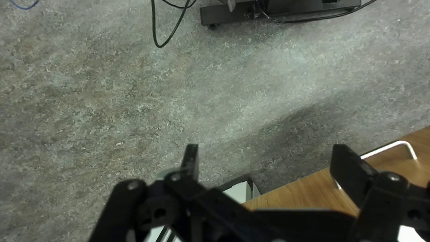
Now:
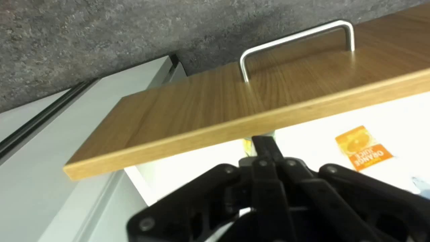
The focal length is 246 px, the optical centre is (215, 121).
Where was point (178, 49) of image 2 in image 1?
[250, 171]
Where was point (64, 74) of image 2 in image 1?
hidden
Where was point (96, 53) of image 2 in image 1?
hidden
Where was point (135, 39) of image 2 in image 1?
[214, 168]
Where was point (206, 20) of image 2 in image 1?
[272, 146]
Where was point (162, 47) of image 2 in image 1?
[237, 171]
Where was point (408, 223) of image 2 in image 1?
on the gripper
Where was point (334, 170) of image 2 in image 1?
on the gripper
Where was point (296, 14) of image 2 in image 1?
[351, 131]
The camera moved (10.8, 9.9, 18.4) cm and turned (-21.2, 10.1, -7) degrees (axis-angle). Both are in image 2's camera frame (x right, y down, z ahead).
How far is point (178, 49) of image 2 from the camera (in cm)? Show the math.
Same point in image 1: (250, 171)
Lens distortion: small
Corrected for the turn = (250, 171) rotated by (21.2, -10.1, 7) degrees = (205, 80)
Parallax in y = 80 - 49 = 31 px
Pixels from centre = 80 - 121 = -41 px
Depth = (focal length × move down - pixels from centre × move ahead) / parallax = (246 × 9.9 - (-41) × 18.4) / 31 = (2435.4 - (-754.4)) / 31 = 3189.8 / 31 = 102.9 cm
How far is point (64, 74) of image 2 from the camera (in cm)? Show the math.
Same point in image 1: hidden, so can't triangulate
Estimated depth ≈ 110.8 cm
